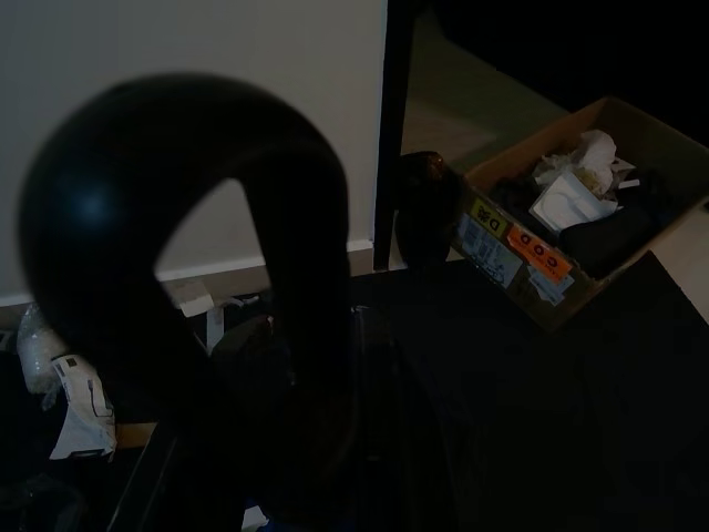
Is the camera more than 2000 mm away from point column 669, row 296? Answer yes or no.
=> No
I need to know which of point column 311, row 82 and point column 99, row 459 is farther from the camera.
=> point column 99, row 459
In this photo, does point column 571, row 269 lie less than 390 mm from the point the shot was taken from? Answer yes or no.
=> No
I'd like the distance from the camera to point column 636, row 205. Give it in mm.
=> 772
